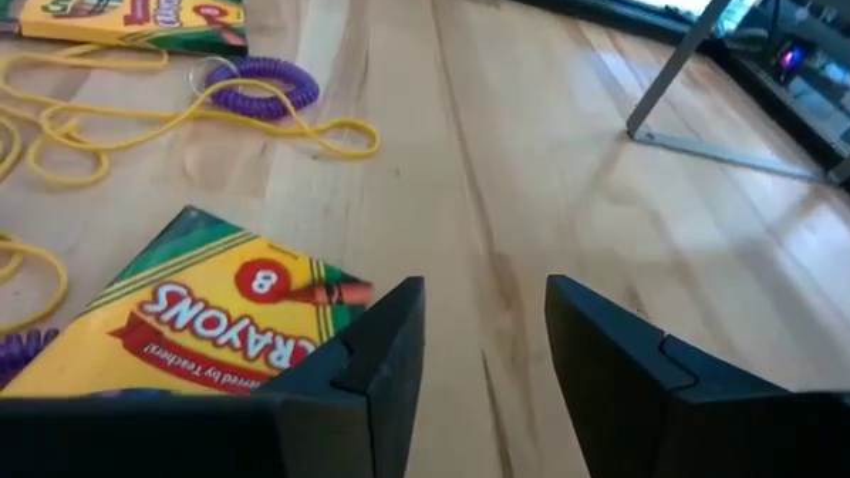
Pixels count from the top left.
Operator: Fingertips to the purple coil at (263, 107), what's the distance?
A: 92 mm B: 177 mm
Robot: B
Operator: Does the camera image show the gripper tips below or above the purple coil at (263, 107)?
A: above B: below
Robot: B
